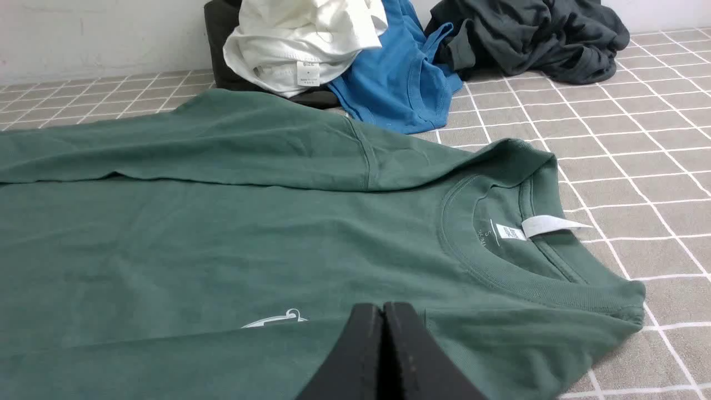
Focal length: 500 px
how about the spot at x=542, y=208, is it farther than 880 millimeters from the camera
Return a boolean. false
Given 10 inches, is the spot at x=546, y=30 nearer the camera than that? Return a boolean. false
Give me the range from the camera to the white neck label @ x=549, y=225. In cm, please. approximately 37.6 centimeters
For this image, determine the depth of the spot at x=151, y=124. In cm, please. approximately 54.2 centimeters
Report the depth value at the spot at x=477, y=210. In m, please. approximately 0.402 meters
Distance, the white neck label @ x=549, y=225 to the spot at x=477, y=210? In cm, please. approximately 5.5 centimeters
